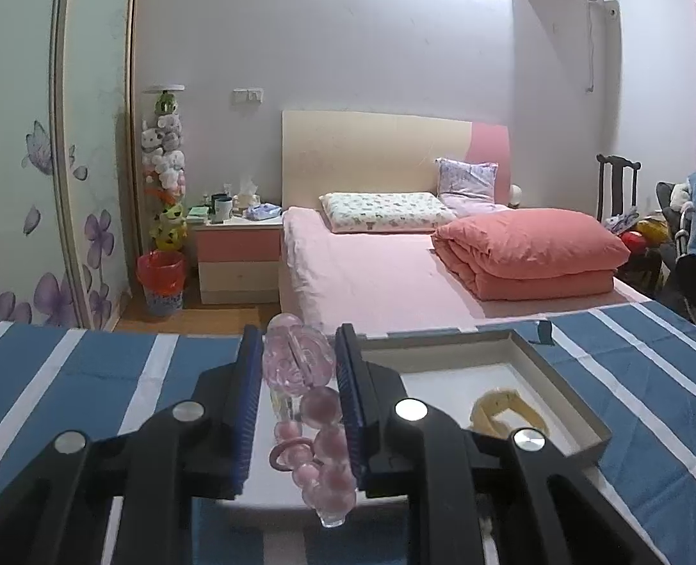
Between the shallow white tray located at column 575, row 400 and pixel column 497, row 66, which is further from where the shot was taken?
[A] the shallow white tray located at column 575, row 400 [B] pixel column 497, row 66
[B]
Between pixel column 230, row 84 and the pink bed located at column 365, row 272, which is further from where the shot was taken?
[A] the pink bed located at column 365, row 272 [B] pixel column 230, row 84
[B]
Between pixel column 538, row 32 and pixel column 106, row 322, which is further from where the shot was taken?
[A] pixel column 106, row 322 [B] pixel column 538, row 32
[B]
